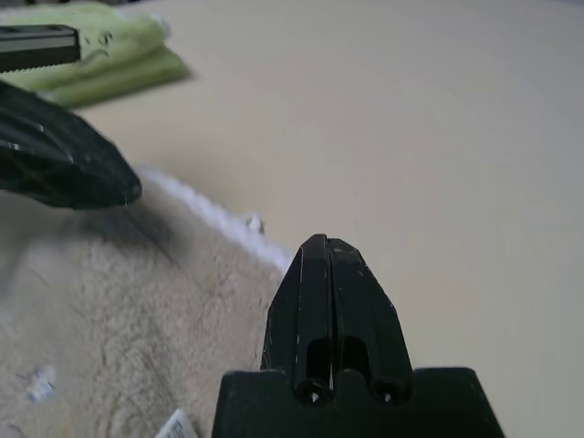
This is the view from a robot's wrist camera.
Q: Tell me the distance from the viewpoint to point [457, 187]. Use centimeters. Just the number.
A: 26.7
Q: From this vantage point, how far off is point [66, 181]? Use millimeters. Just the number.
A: 132
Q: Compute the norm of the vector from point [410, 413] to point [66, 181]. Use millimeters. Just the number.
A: 133
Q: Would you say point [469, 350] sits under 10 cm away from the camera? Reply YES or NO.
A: NO.
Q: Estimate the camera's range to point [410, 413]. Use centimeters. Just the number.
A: 6.0
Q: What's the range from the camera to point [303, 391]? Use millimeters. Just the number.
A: 67
